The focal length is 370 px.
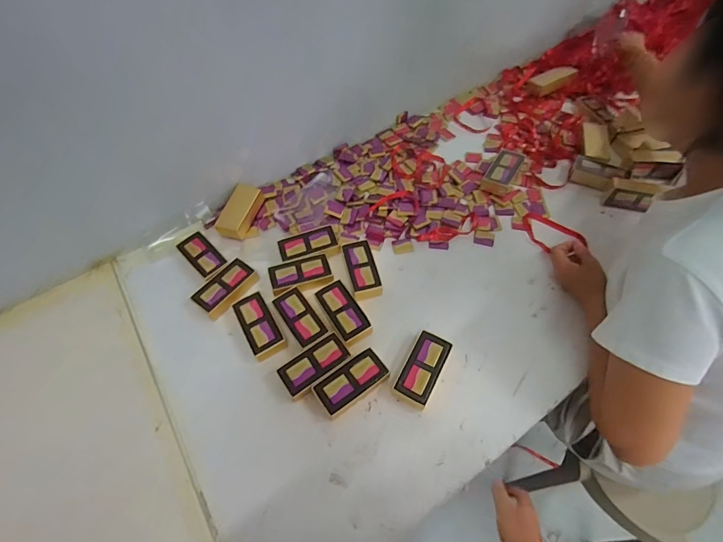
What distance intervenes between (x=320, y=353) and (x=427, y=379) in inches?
6.93

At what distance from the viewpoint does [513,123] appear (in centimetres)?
94.0

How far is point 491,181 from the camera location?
2.664 feet

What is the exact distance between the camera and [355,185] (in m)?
0.836

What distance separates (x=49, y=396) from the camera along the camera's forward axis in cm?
60.3

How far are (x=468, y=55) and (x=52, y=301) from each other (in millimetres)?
1190

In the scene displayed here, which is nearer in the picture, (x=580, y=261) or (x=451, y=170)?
(x=580, y=261)

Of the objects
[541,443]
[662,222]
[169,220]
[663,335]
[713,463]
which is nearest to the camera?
[663,335]

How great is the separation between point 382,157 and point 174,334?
58.4 centimetres

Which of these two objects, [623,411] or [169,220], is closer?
[623,411]

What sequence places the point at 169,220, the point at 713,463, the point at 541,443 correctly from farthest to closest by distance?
1. the point at 541,443
2. the point at 169,220
3. the point at 713,463

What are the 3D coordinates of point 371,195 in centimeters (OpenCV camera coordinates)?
(2.1, -16.6, 81.3)

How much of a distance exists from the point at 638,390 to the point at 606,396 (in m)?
0.047

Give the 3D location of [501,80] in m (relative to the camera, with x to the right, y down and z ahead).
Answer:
(0.394, -0.534, 1.037)

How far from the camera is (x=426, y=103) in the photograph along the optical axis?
1097 mm

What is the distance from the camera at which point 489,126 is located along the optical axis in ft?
3.082

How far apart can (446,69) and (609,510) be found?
1.167 metres

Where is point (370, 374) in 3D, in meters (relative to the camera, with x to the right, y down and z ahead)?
(0.014, 0.164, 0.585)

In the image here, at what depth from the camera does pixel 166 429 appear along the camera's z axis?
582 mm

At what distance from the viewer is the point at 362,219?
0.782 metres

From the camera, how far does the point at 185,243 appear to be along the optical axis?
728 mm

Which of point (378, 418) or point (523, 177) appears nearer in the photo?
point (378, 418)

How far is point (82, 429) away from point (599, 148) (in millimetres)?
1146
